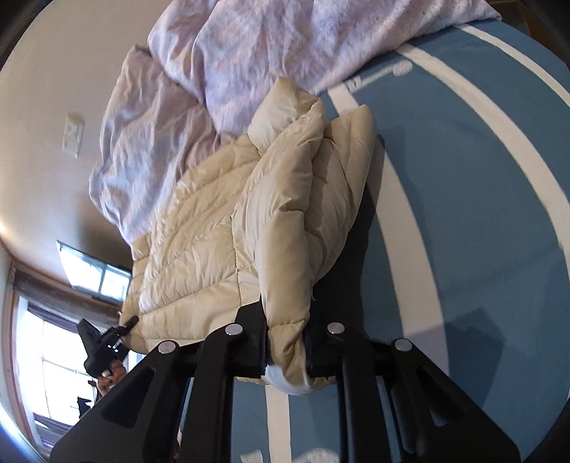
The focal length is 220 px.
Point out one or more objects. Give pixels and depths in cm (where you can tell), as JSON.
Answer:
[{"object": "bedspread", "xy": [462, 214], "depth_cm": 10.3}, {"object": "window", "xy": [46, 356]}]

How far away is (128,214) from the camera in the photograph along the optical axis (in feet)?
1.921

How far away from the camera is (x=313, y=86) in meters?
0.270

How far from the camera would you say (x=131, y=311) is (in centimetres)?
35.3

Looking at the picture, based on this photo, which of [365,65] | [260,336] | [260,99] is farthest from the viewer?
[260,99]

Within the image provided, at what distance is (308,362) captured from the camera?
6.6cm

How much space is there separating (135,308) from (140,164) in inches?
13.37

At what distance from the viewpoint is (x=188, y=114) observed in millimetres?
384

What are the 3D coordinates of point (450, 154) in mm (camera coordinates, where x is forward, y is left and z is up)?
(120, -122, 56)

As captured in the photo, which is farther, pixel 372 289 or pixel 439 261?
pixel 372 289

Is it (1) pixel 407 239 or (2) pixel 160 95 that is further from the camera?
(2) pixel 160 95

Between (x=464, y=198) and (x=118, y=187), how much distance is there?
74.7cm

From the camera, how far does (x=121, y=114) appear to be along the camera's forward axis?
0.347 metres

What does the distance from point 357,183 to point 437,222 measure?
0.194ft

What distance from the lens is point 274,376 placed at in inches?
2.96

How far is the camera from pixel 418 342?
0.096 metres

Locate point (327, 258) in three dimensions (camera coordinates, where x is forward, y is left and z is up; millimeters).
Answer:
(121, -24, -15)

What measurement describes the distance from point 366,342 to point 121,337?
19.25 inches
